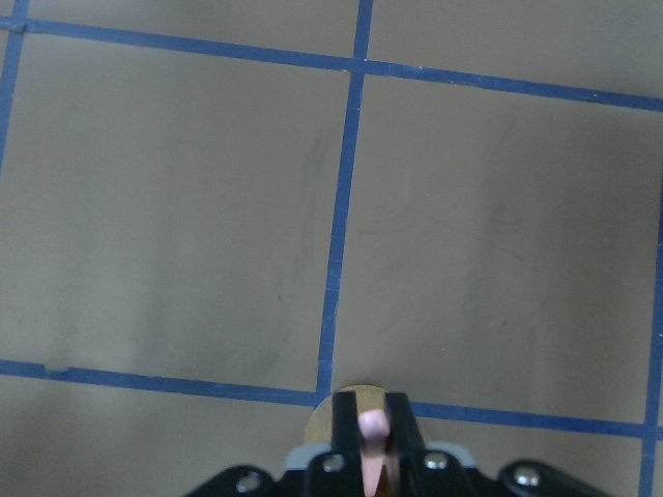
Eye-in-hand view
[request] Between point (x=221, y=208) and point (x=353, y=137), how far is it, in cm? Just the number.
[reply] 10.6
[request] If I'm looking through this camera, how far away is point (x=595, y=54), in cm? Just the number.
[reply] 35.1
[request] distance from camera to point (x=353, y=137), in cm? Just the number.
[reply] 34.1
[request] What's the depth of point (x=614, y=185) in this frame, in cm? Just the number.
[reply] 34.7
